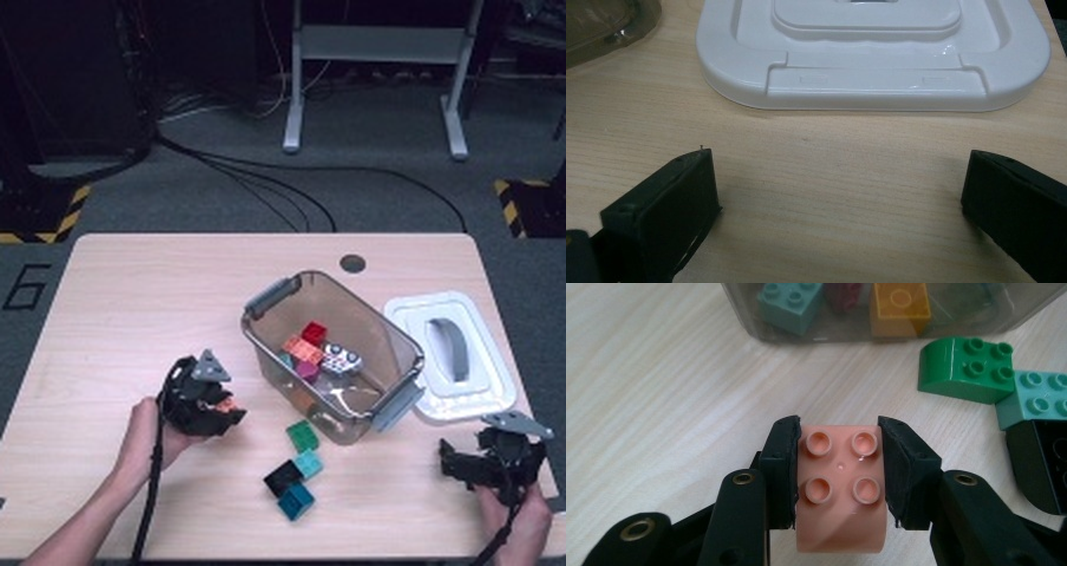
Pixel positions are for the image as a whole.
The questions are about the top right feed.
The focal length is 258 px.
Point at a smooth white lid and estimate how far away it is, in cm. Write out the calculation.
Location: (873, 65)
Opposite edges: (700, 56), (1049, 56)
Size in pixels = 1049 - 700 = 349 px
Real size: about 15.5 cm
Depth = focal length * real size / size in pixels = 258 * 15.5 / 349 = 11.5 cm
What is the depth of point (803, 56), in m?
0.12
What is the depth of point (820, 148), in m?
0.11
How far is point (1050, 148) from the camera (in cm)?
10.7
